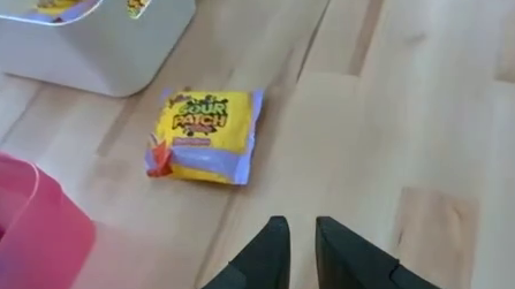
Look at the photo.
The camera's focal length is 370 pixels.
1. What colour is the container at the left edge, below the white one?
Bright pink
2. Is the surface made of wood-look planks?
Yes, the surface has a wood-plank look.
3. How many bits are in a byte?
Eight bits
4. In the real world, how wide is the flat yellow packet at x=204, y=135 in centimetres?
Somewhere near 7.1 cm.
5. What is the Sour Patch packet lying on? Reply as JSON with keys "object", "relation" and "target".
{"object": "Sour Patch packet", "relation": "on", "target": "wooden surface"}
